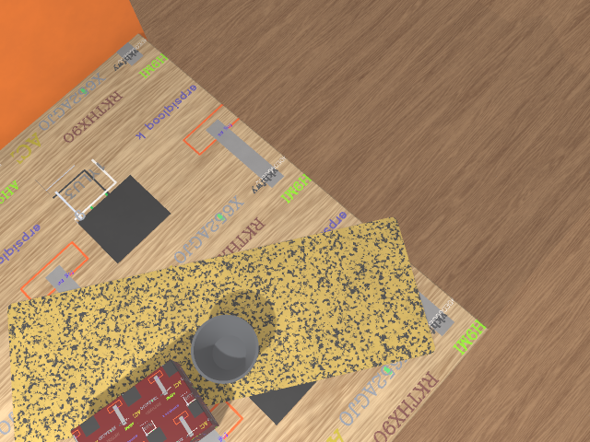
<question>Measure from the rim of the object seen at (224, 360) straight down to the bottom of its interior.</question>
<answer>42 mm</answer>
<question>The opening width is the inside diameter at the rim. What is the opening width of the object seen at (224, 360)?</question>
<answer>92 mm</answer>
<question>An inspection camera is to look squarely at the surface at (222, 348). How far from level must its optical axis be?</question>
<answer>90 deg</answer>
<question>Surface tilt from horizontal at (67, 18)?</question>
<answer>90 deg</answer>
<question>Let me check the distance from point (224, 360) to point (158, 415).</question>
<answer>128 mm</answer>
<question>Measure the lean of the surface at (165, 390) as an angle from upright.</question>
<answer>90 deg</answer>
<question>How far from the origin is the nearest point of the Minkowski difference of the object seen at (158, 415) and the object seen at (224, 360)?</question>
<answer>21 mm</answer>
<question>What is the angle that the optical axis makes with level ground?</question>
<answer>70 deg</answer>
